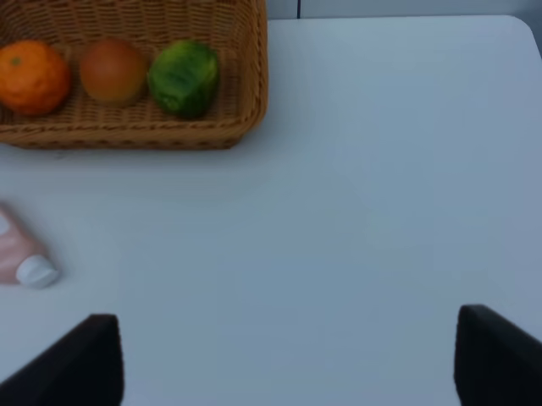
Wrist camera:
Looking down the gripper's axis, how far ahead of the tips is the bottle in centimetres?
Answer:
Approximately 27.8cm.
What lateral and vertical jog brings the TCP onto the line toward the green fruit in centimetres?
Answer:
Left: 8.2cm / up: 0.7cm.
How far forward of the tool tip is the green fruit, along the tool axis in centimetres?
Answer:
Approximately 38.5cm.
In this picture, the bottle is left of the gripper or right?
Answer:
Left.
